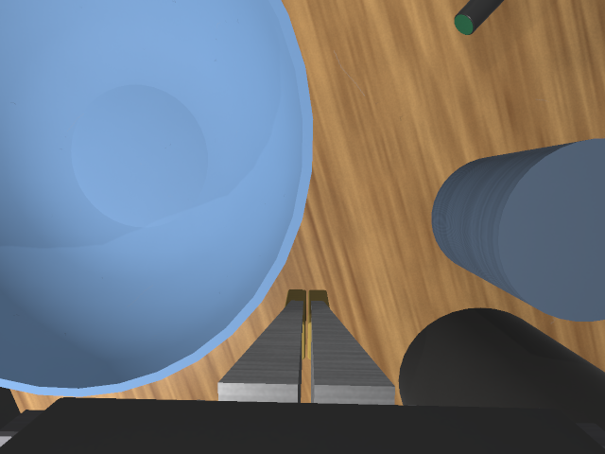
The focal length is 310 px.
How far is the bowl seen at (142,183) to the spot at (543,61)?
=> 19.1 centimetres.
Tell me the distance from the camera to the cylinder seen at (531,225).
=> 9.3 centimetres.
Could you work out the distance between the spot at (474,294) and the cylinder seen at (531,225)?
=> 7.0 centimetres.
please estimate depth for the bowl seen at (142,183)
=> 14.8 centimetres.
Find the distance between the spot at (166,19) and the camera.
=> 12.7 centimetres.
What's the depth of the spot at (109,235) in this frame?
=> 15.1 centimetres.
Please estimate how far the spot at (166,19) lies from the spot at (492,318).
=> 19.0 centimetres.
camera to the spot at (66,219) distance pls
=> 14.9 centimetres.
